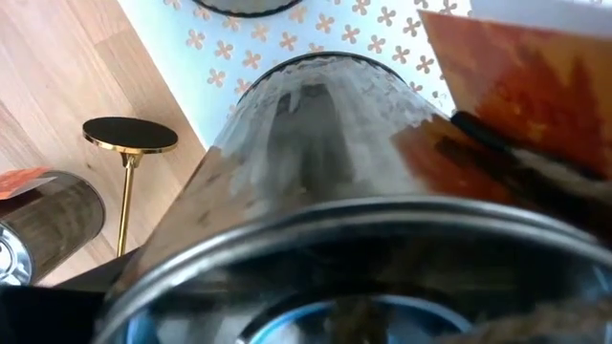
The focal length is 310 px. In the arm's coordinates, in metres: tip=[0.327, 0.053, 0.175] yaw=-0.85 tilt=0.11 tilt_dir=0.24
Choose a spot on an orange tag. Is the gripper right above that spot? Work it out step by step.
Orange tag: at (20, 181)
Spot straight below the gripper: (306, 138)
Offset right in the image ~ -0.211 m
Offset up in the image ~ -0.021 m
Image right, in the arm's axes = (cos(yaw), sin(yaw)) = (cos(-0.85), sin(-0.85)) = (0.660, -0.751)
Image up, in the arm's axes = (-sin(yaw), cos(yaw)) = (0.751, 0.660)
Move = offset right * image right + offset up * image up = -0.211 * (0.660, -0.751) + (-0.021) * (0.751, 0.660) = (-0.155, 0.145) m
Goal = tip + move = (0.327, 0.053) + (-0.155, 0.145) = (0.172, 0.198) m
Length of the move = sqrt((-0.155)**2 + 0.145**2) = 0.212 m
Lined up (within 0.02 m)? 0.212 >= 0.02, so no
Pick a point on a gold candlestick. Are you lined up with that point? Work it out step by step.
Gold candlestick: at (132, 137)
Spot straight below the gripper: (306, 138)
Offset right in the image ~ -0.135 m
Offset up in the image ~ 0.009 m
Image right, in the arm's axes = (cos(yaw), sin(yaw)) = (cos(-0.85), sin(-0.85)) = (0.660, -0.751)
Image up, in the arm's axes = (-sin(yaw), cos(yaw)) = (0.751, 0.660)
Move = offset right * image right + offset up * image up = -0.135 * (0.660, -0.751) + 0.009 * (0.751, 0.660) = (-0.082, 0.107) m
Goal = tip + move = (0.327, 0.053) + (-0.082, 0.107) = (0.245, 0.160) m
Length of the move = sqrt((-0.082)**2 + 0.107**2) = 0.135 m
Lined up (within 0.02 m)? 0.135 >= 0.02, so no
